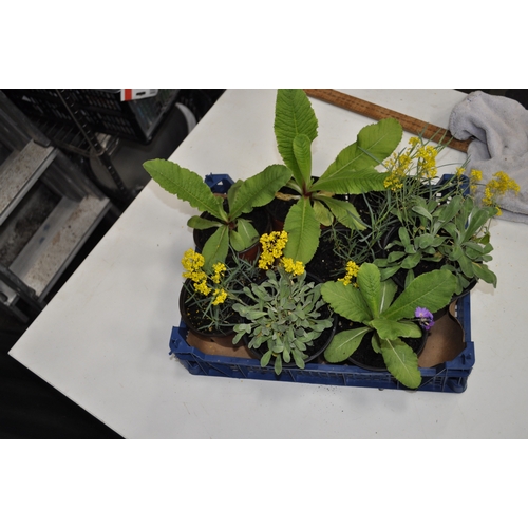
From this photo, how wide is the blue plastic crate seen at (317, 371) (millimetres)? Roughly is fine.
387

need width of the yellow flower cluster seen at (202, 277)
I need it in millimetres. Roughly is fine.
42

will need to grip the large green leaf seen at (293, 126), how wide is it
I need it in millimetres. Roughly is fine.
56

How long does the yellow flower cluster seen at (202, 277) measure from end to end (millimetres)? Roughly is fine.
78

